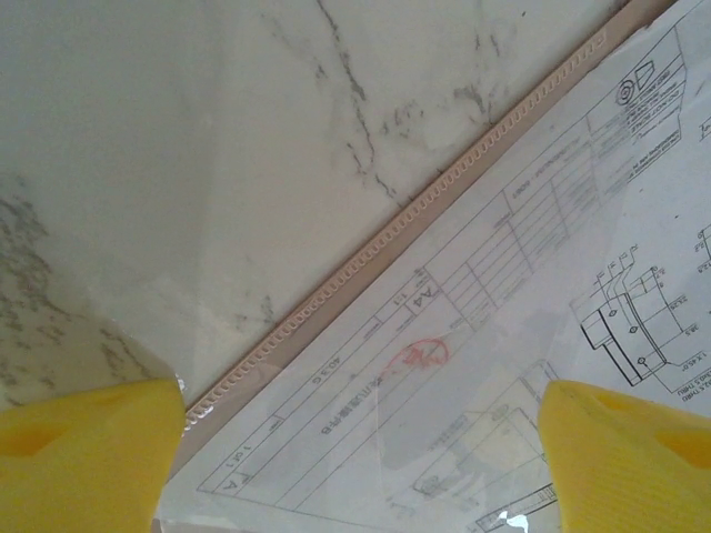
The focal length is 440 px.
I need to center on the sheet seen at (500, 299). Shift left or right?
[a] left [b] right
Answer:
b
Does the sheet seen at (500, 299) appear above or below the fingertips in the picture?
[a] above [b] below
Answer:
a
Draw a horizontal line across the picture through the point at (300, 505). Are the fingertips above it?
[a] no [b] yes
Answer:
b
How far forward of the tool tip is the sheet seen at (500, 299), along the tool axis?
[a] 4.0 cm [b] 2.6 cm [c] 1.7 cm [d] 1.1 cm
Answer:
a
